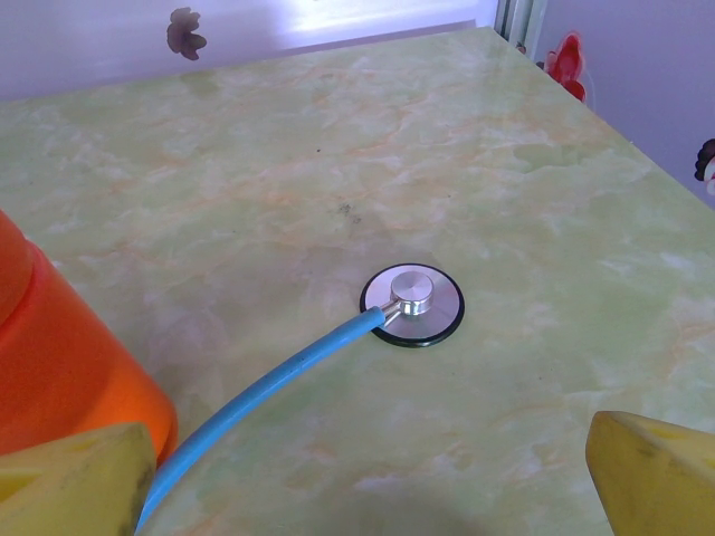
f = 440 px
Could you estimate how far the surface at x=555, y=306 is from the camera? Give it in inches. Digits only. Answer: 7.6
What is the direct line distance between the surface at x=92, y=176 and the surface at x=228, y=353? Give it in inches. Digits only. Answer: 7.0
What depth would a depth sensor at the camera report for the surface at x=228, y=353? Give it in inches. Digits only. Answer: 7.3
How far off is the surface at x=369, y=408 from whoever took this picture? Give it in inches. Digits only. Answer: 6.6
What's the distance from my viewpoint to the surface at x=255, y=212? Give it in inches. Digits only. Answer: 9.7
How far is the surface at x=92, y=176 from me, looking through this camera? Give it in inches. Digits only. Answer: 11.0
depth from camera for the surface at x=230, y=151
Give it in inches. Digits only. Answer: 11.4
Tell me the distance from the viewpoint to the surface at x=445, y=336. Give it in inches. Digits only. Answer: 7.2
